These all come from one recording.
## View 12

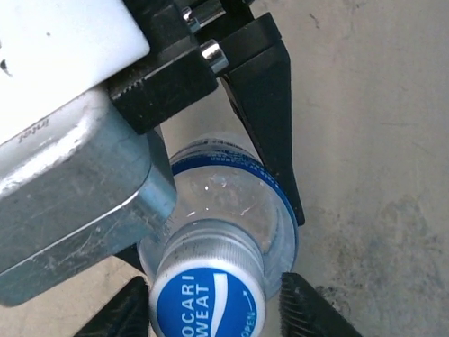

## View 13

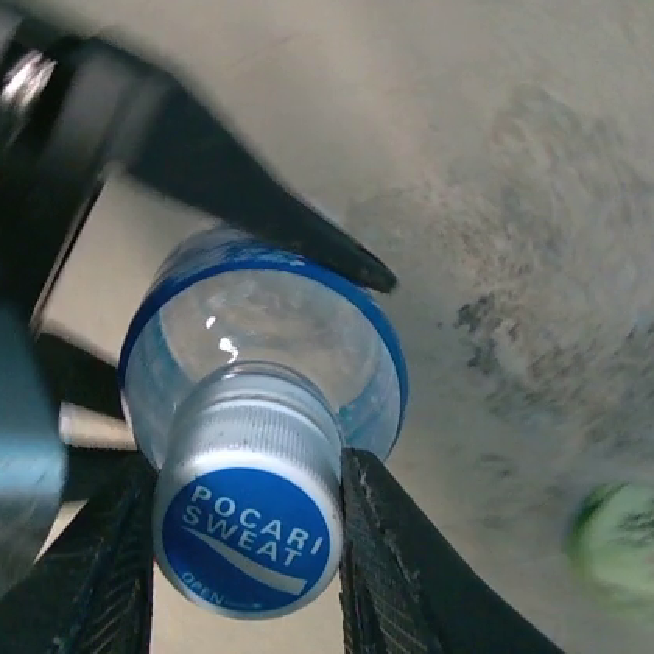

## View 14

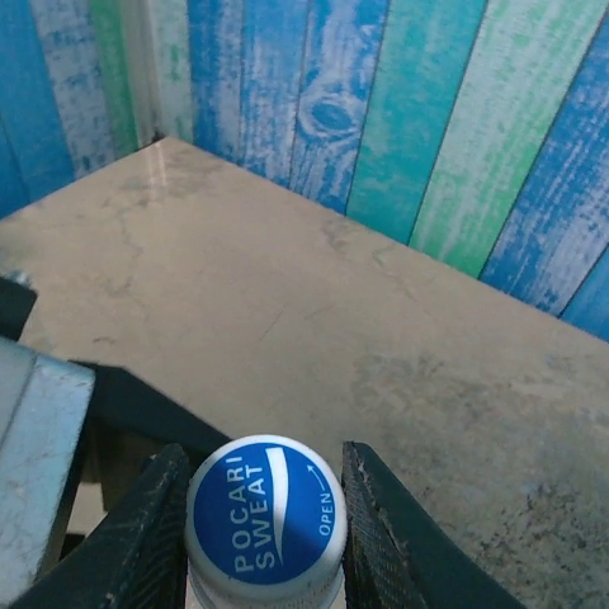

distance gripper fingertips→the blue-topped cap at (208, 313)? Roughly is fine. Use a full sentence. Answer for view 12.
The straight-line distance between the gripper tips and the blue-topped cap at (208, 313) is 1 centimeter.
